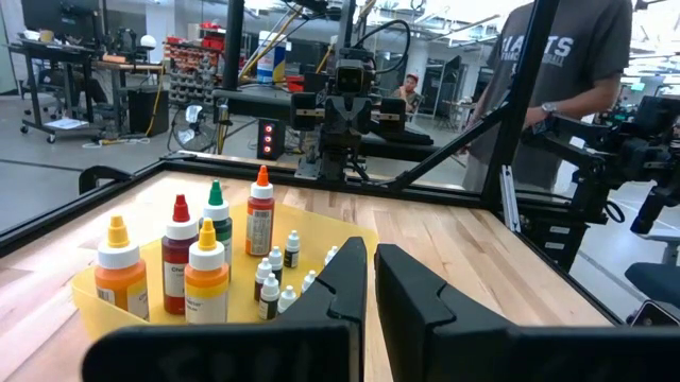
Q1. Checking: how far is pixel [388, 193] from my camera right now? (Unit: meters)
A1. The depth is 0.76 meters.

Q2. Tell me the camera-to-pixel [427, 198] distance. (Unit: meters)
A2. That's 0.76 meters.

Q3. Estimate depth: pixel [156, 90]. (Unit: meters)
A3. 3.45 meters.

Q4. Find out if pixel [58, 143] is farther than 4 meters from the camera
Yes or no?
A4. no

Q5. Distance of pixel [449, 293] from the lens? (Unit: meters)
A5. Close to 0.07 meters.

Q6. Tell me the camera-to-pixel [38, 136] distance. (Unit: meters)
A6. Maybe 2.91 meters.

